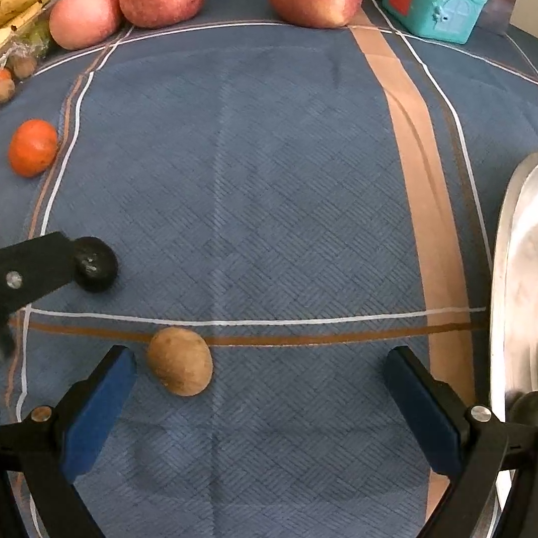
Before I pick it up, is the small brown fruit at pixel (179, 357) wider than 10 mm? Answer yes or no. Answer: yes
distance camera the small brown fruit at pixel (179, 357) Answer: 100 mm
